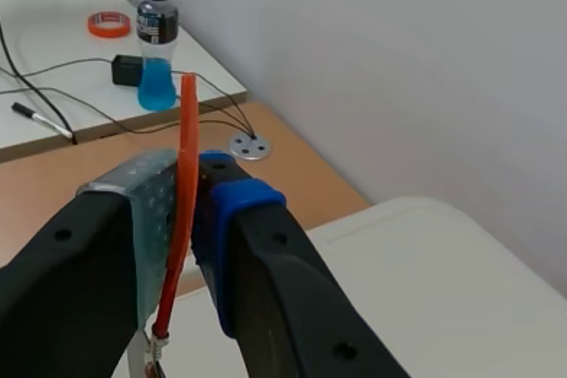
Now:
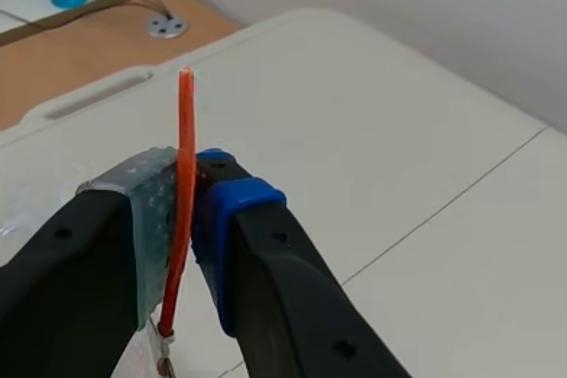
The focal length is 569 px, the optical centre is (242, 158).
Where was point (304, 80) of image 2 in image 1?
[415, 289]
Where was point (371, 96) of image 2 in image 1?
[485, 321]
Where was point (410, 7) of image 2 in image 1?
[515, 194]
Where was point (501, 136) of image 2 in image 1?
out of view
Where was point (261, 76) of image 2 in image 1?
[370, 276]
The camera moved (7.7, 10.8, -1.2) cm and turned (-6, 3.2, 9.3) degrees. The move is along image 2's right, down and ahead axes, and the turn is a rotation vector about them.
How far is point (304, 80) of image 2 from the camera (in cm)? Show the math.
Match in image 1: (415, 289)
Lens distortion: small
With the camera's turn undone = (415, 289) rotated by (6, -3.2, -9.3) degrees = (392, 200)
Shift in y = 200 − 80 = 120 px
Pixels from centre = 200 − 158 = 42 px
Depth = (focal length × move down − pixels from centre × move ahead) ÷ shift = (569 × 10.8 − 42 × (-1.2)) ÷ 120 = (6145.2 − (-50.4)) ÷ 120 = 6195.6 ÷ 120 = 51.6 cm
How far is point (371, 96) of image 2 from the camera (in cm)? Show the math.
Match in image 1: (485, 321)
Lens distortion: small
With the camera's turn undone = (485, 321) rotated by (6, -3.2, -9.3) degrees = (461, 219)
Shift in y = 219 − 96 = 123 px
Pixels from centre = 219 − 158 = 61 px
Depth = (focal length × move down − pixels from centre × move ahead) ÷ shift = (569 × 10.8 − 61 × (-1.2)) ÷ 123 = (6145.2 − (-73.2)) ÷ 123 = 6218.4 ÷ 123 = 50.6 cm
